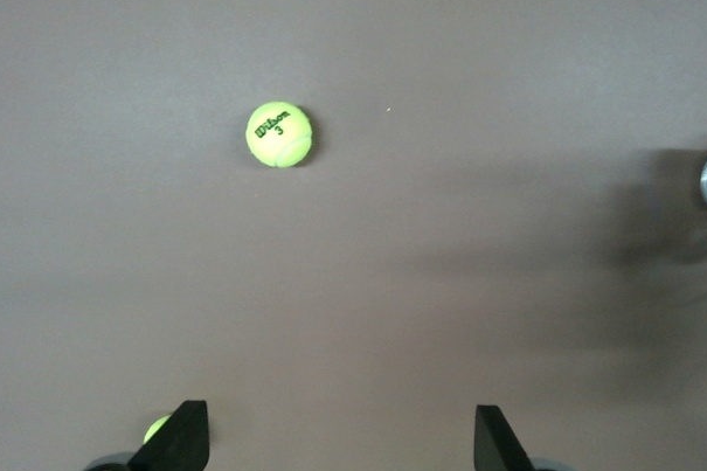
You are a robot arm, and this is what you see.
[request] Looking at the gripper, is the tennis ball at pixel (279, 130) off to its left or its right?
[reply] left
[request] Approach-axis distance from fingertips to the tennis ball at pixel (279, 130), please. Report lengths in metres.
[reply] 0.311
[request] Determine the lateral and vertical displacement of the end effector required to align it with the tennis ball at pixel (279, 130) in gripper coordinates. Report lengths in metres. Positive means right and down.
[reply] (-0.082, -0.166)
